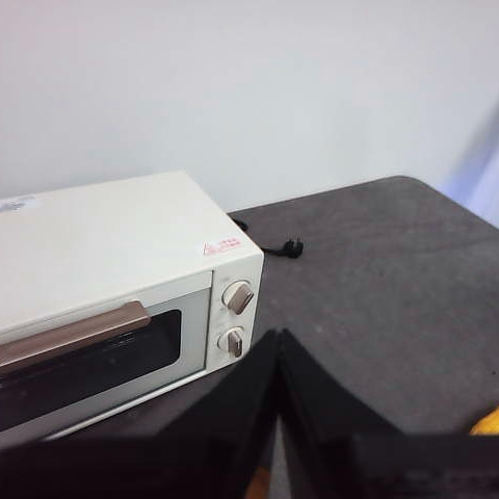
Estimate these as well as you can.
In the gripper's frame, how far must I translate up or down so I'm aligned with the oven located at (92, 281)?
Down by 11.2 cm.
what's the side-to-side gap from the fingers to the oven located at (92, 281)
Left by 17.5 cm.
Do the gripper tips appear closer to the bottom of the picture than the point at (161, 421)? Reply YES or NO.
NO.
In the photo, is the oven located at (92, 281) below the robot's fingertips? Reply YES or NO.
NO.
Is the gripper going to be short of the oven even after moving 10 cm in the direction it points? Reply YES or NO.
YES.
